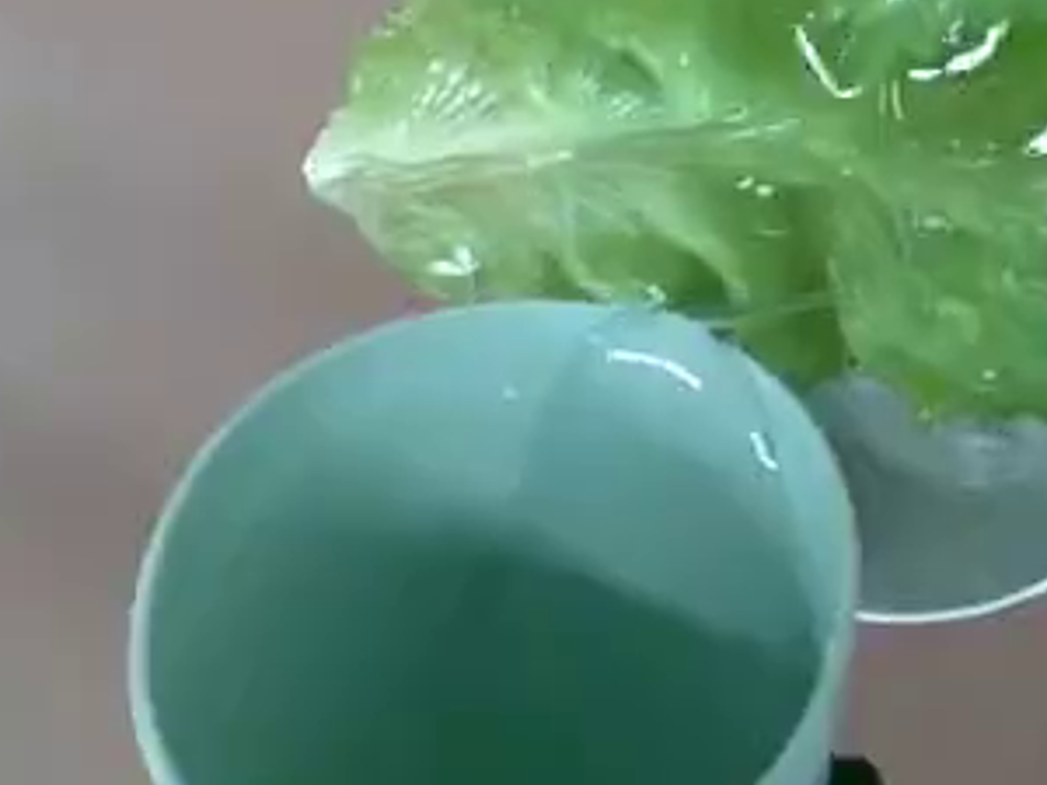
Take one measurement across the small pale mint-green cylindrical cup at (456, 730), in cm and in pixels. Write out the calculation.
Physical span ≈ 6.0 cm
Endpoints: (137, 730), (835, 730)
Span in pixels = 835 - 137 = 698 px
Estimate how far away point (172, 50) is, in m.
0.385
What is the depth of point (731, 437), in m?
0.137
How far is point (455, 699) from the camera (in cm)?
16.8
